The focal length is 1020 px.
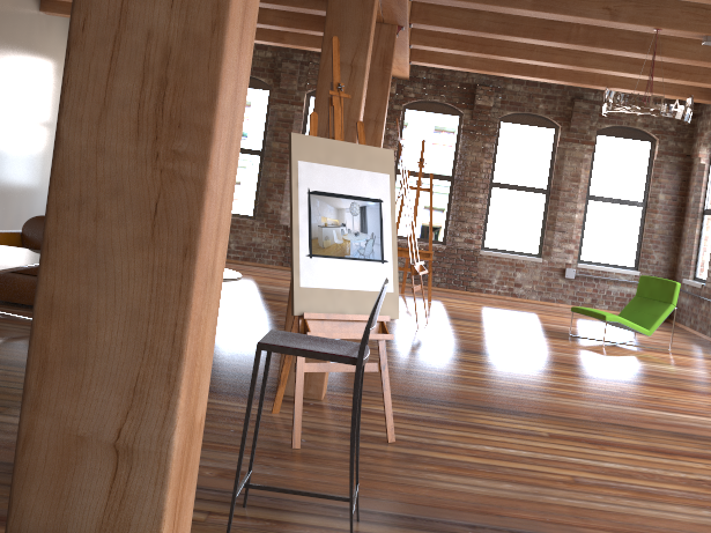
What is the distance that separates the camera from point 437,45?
12.0m

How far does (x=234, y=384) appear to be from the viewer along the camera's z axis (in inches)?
257

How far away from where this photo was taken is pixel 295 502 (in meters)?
4.29

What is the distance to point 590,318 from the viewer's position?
46.3 feet

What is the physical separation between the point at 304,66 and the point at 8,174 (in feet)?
14.9

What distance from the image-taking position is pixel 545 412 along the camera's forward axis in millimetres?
6908

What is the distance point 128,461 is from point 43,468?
0.16m

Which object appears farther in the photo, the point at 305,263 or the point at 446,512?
the point at 305,263

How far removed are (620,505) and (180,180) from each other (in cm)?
357

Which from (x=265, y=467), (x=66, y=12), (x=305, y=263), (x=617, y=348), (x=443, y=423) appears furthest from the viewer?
(x=66, y=12)

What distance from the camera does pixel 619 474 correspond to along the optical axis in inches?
214

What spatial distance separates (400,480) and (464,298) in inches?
391

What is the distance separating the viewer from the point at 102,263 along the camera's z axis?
74.9 inches

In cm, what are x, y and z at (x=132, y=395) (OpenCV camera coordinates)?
(-41, 24, 192)

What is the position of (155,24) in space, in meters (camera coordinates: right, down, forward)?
(-0.36, -0.44, 1.87)

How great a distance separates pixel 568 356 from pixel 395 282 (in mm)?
4682

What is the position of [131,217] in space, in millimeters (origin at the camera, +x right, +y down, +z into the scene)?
(-409, -90, 1895)

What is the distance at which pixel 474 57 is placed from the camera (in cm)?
1339

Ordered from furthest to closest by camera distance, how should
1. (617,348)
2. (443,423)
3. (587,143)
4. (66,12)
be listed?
1. (587,143)
2. (66,12)
3. (617,348)
4. (443,423)

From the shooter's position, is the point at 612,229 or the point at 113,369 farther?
the point at 612,229

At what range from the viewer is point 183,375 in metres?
1.91

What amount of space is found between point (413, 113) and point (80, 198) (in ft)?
45.6

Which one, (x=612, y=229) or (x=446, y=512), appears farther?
(x=612, y=229)
